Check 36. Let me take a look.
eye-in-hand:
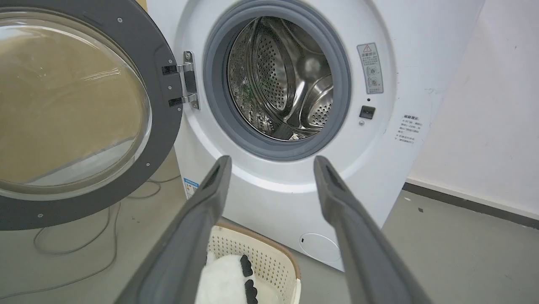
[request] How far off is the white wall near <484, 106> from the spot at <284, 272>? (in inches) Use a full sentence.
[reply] The straight-line distance between the spot at <284, 272> and the white wall near <484, 106> is 32.8 in.
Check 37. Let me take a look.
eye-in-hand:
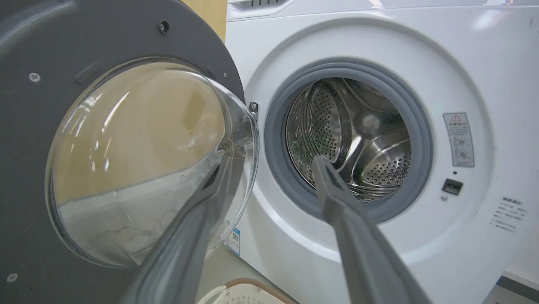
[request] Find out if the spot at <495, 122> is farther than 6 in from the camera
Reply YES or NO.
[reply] YES
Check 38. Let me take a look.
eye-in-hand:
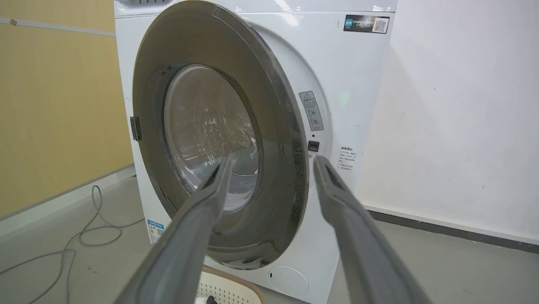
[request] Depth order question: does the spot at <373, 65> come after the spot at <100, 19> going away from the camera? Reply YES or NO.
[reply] NO
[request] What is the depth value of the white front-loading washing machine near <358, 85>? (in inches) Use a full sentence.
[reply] From the lens, the white front-loading washing machine near <358, 85> is about 14.1 in away.
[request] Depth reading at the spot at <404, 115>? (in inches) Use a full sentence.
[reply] The z-distance from the camera to the spot at <404, 115> is 31.5 in.
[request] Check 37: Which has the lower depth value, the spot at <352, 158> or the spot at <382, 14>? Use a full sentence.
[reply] Of the spot at <352, 158> and the spot at <382, 14>, the shallower in depth is the spot at <382, 14>.
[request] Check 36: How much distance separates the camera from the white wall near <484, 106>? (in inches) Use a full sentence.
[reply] The white wall near <484, 106> has a depth from the camera of 26.0 in.
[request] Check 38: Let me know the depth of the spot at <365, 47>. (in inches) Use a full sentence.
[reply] The spot at <365, 47> lies at roughly 13.3 in from the camera.
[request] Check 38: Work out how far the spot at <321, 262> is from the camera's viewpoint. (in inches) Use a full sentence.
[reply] The depth at the spot at <321, 262> is 20.2 in.
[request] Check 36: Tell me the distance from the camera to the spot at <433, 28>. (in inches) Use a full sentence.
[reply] From the lens, the spot at <433, 28> is about 10.5 in away.
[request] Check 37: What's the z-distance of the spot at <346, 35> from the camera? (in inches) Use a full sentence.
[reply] From where the picture was taken, the spot at <346, 35> is about 14.0 in away.
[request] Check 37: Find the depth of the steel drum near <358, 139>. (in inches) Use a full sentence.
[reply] The camera is separated from the steel drum near <358, 139> by 29.5 in.
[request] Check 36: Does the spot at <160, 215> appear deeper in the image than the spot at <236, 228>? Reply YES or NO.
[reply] YES
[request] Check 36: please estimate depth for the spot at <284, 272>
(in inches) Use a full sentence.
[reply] The spot at <284, 272> is at a depth of 20.1 in.
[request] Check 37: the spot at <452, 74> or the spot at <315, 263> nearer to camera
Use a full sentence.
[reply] Looking at the spot at <452, 74> and the spot at <315, 263>, the camera sits closer to the spot at <452, 74>.
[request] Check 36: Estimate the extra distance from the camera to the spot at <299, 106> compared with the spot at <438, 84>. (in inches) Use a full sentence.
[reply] Along the optical axis, the spot at <299, 106> lies beyond the spot at <438, 84> by 21.0 in.
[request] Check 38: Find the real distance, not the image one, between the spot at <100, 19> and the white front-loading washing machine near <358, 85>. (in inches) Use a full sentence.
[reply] A string stretched from the spot at <100, 19> to the white front-loading washing machine near <358, 85> would measure 46.5 in.
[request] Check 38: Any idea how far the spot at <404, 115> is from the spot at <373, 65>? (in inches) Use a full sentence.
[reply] The distance separating the spot at <404, 115> and the spot at <373, 65> is roughly 22.9 in.
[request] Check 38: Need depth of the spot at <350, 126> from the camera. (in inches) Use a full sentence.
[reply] Along the camera's viewing axis, the spot at <350, 126> is 15.1 in out.
